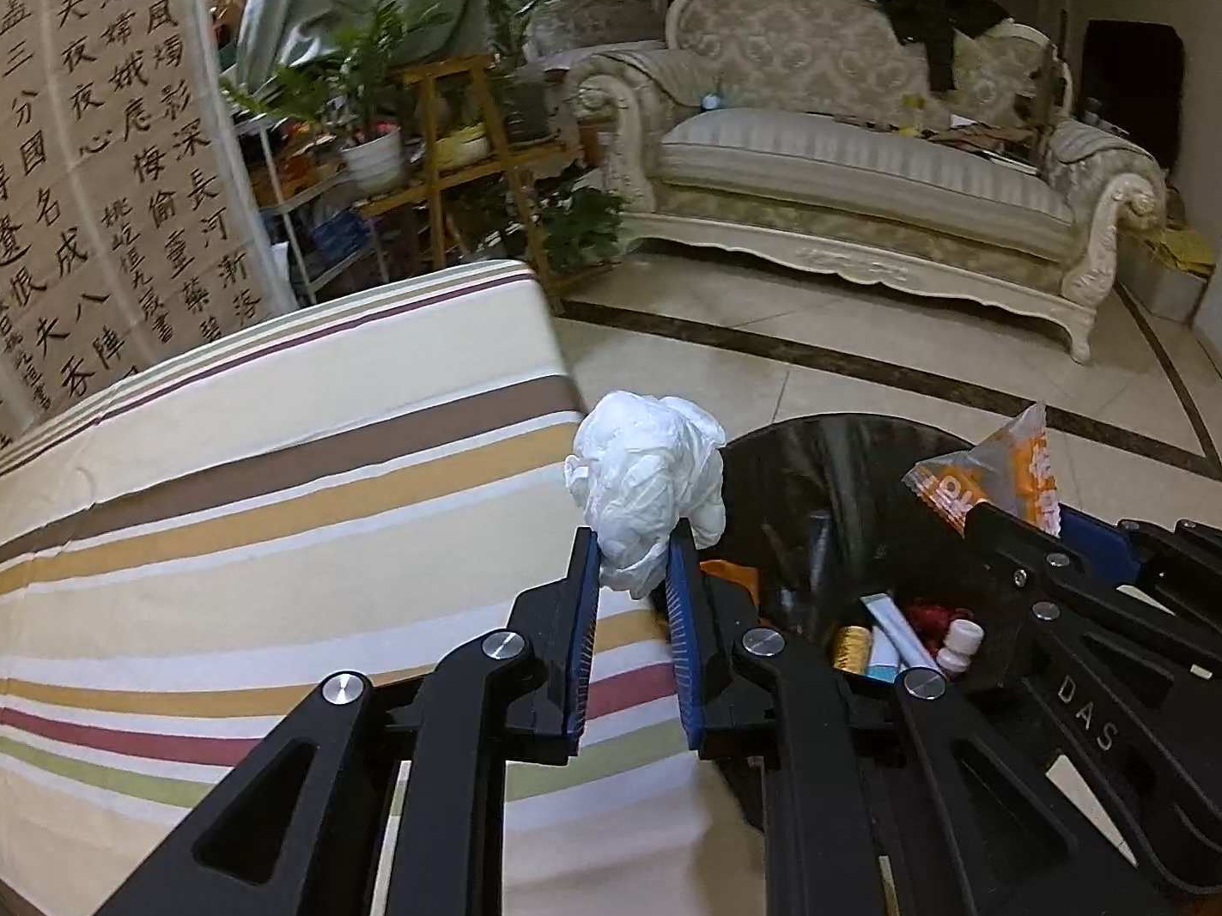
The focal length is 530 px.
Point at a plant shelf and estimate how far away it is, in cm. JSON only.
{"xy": [473, 174], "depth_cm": 110.9}
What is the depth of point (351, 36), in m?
0.826
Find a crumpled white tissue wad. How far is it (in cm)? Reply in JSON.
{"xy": [651, 489], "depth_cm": 11.3}
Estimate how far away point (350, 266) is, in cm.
130.3
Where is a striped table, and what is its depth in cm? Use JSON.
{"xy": [239, 524], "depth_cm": 20.1}
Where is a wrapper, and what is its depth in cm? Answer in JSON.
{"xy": [1003, 472], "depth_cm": 13.9}
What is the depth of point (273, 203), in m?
0.997
